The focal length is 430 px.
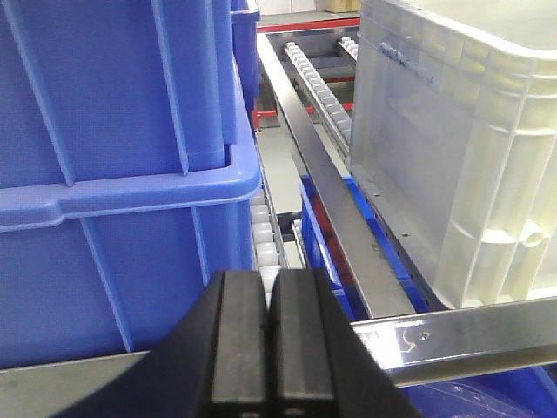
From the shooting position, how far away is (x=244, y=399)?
0.242 feet

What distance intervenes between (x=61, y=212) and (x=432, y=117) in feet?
0.968

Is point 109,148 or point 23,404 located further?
point 23,404

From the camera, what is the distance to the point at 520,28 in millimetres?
519

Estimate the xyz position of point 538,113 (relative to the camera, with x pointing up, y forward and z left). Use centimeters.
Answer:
(4.8, 27.4, -17.2)

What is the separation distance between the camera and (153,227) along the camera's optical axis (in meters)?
0.275

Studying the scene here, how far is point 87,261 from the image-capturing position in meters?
0.280

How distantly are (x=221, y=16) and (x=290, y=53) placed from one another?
2.926 feet

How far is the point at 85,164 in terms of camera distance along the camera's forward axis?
251mm

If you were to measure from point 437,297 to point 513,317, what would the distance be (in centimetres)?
8.6

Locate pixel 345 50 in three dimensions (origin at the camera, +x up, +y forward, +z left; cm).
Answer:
(35.5, 110.2, -19.9)

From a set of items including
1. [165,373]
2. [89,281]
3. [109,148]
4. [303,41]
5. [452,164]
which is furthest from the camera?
[303,41]

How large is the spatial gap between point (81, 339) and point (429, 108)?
333mm

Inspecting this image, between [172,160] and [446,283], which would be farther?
[446,283]

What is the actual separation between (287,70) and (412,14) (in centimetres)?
73.3

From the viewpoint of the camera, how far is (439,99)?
0.351m

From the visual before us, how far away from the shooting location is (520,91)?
10.59 inches

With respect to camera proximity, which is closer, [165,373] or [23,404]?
[165,373]

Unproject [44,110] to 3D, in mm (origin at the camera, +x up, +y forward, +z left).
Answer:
(41, 224, 115)

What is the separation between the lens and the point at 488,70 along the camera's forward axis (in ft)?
0.931

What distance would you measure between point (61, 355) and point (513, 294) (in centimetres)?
36.6

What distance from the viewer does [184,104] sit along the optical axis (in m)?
0.243

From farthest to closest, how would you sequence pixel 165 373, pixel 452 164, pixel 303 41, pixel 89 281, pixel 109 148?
pixel 303 41, pixel 452 164, pixel 89 281, pixel 109 148, pixel 165 373
